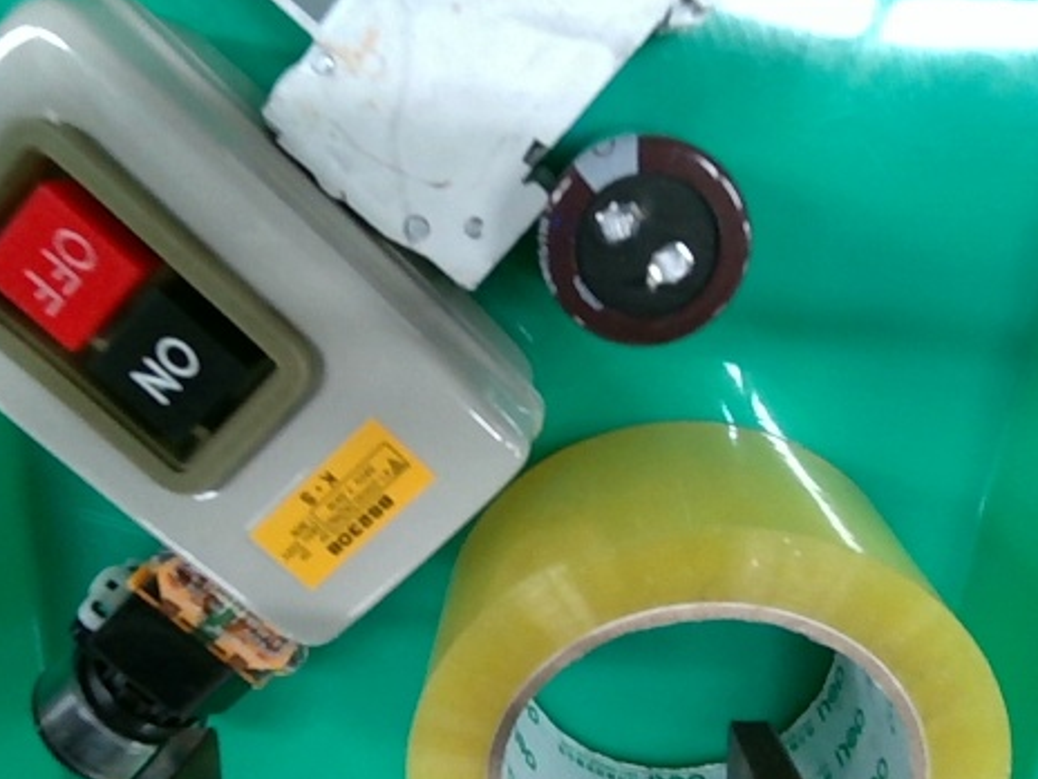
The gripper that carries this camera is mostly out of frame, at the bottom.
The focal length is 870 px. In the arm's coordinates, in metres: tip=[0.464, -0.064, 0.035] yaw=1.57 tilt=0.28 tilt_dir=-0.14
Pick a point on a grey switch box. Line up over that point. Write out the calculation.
Grey switch box: at (177, 316)
Where the gripper would land: (478, 742)
Error right in the image ≈ -0.039 m
Error up in the image ≈ 0.086 m
Image right, in the arm's axes = (cos(yaw), sin(yaw)) = (cos(1.57), sin(1.57)) = (0.001, 1.000)
Image up, in the arm's axes = (-sin(yaw), cos(yaw)) = (-1.000, 0.001)
Move = error right × image right + error up × image up = -0.039 × (0.001, 1.000) + 0.086 × (-1.000, 0.001) = (-0.086, -0.039) m
Goal = tip + move = (0.464, -0.064) + (-0.086, -0.039) = (0.378, -0.103) m
Length of the move = √((-0.086)² + (-0.039)²) = 0.094 m
Lined up to begin with (within 0.02 m)? 0.094 ≥ 0.02, so no
